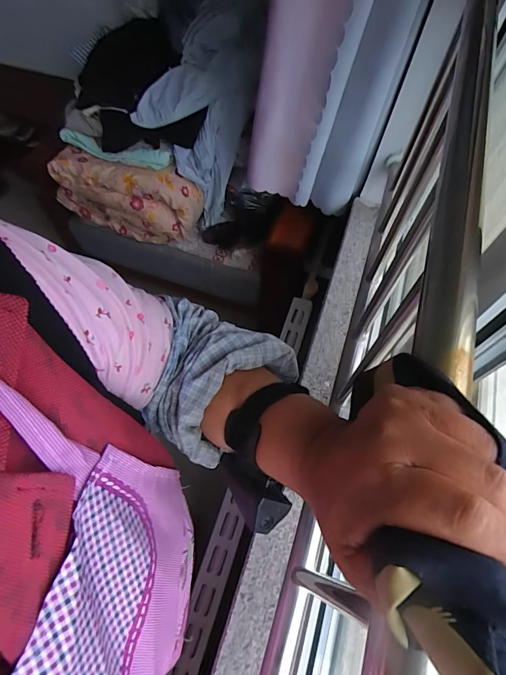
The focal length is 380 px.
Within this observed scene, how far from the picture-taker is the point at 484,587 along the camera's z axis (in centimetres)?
13.4

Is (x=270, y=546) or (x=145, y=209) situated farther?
(x=145, y=209)

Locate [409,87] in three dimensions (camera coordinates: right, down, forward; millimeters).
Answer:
(310, -497, 755)

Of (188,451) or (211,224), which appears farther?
(211,224)

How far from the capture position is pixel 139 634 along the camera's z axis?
260 mm

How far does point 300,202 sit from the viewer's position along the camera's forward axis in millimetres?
1006

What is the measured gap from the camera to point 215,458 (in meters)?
0.32

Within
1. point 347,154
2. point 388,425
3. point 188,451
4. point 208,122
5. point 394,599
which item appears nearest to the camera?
point 394,599

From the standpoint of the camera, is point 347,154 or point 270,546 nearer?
point 270,546

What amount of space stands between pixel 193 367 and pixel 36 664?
0.19 metres

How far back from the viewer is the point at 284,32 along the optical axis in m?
0.67

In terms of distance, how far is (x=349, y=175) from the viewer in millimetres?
929

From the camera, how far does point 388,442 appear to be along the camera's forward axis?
17.9cm

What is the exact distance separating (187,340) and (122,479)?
4.79 inches

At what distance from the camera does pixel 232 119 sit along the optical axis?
1.04 m

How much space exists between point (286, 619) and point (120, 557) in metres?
0.33

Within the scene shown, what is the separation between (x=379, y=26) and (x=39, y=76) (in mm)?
1437

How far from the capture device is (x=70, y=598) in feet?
0.67

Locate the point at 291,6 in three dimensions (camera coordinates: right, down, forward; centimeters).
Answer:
(6.4, -54.6, 62.8)

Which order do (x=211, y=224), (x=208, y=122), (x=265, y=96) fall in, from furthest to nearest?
1. (x=211, y=224)
2. (x=208, y=122)
3. (x=265, y=96)

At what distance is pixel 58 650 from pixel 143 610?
0.244 ft

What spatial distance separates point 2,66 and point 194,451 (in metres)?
1.96

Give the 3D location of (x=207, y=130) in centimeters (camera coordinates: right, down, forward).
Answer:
(-12.4, -55.6, 102.3)
